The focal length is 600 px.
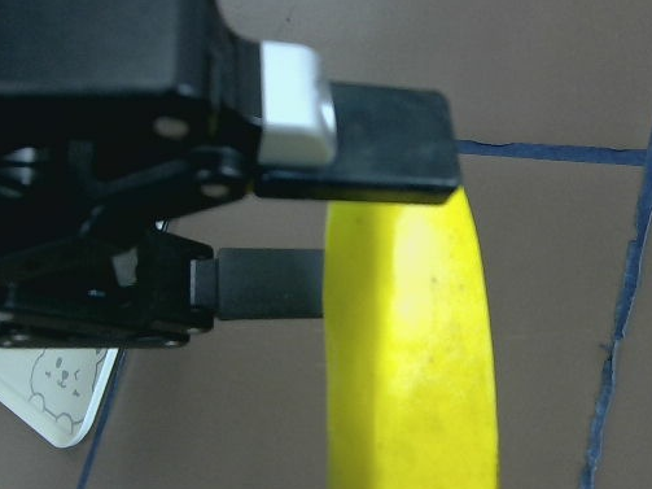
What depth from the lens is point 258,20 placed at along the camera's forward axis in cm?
56.3

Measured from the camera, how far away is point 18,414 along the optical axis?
0.617 m

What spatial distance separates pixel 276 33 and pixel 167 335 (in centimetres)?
41.7

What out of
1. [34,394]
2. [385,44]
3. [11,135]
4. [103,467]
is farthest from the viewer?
[34,394]

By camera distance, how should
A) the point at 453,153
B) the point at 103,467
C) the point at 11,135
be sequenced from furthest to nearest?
the point at 103,467
the point at 453,153
the point at 11,135

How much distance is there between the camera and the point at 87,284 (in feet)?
0.548

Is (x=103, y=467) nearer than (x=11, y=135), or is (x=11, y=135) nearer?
(x=11, y=135)

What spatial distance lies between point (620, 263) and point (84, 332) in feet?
0.912

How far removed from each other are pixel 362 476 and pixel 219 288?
0.097m

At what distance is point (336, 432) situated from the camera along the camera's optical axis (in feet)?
0.417

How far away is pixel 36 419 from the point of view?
1.967 ft

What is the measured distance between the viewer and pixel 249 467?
44.2 centimetres

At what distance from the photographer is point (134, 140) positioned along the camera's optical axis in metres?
0.093

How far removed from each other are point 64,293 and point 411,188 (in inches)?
4.03

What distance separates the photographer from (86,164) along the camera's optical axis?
0.348 ft

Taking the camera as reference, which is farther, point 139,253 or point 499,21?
point 499,21

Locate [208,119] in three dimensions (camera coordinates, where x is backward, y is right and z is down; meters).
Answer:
(-0.090, -0.018, -0.019)

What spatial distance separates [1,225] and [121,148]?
3.9 cm

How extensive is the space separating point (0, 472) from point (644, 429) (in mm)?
595

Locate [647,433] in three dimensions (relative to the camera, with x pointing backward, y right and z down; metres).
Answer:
(-0.301, 0.163, 0.096)

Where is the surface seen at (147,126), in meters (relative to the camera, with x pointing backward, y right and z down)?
(-0.089, -0.027, -0.018)

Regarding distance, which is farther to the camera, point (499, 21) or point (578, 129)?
point (499, 21)

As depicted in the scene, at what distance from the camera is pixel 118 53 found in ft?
0.269
